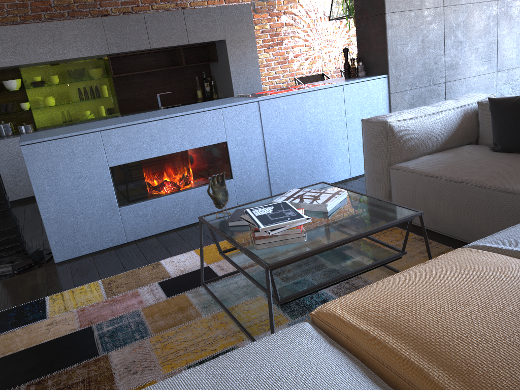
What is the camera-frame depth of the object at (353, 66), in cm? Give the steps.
Opposite edges: (352, 57), (354, 77)
Actual size parallel to the image plane ≈ 18.7 cm
Size in the image = √((354 - 352)² + (77 - 57)²) = 20 px
Focal length ≈ 450 px
Distance = focal length × actual size / size in the image = 450 × 18.7 / 20 = 420.8 cm
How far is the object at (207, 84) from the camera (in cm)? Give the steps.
Opposite edges: (204, 71), (209, 100)
Actual size parallel to the image plane ≈ 41.1 cm
Size in the image = √((209 - 204)² + (100 - 71)²) = 29 px
Distance = focal length × actual size / size in the image = 450 × 41.1 / 29 = 637.8 cm
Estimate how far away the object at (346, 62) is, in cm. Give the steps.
Opposite edges: (345, 47), (347, 78)
Actual size parallel to the image plane ≈ 28.7 cm
Size in the image = √((347 - 345)² + (78 - 47)²) = 31 px
Distance = focal length × actual size / size in the image = 450 × 28.7 / 31 = 416.6 cm
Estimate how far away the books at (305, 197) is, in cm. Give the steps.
Opposite edges: (272, 201), (345, 198)
Actual size parallel to the image plane ≈ 36.5 cm
Size in the image = √((345 - 272)² + (201 - 198)²) = 73 px
Distance = focal length × actual size / size in the image = 450 × 36.5 / 73 = 225.0 cm
